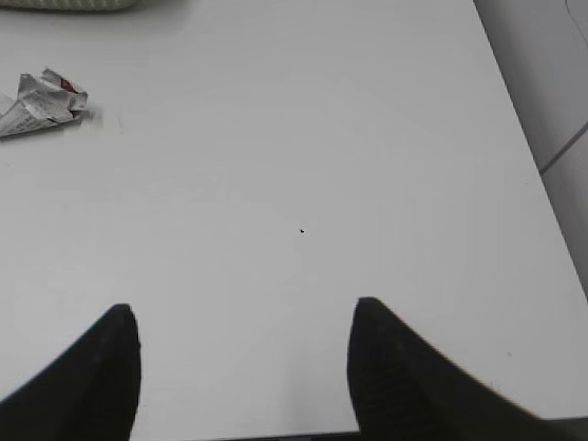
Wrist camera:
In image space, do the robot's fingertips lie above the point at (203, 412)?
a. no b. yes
b
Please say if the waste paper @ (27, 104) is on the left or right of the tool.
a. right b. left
b
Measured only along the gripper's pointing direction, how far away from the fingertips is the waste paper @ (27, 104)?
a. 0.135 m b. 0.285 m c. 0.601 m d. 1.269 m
b
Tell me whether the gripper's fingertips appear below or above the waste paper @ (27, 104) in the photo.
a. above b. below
b
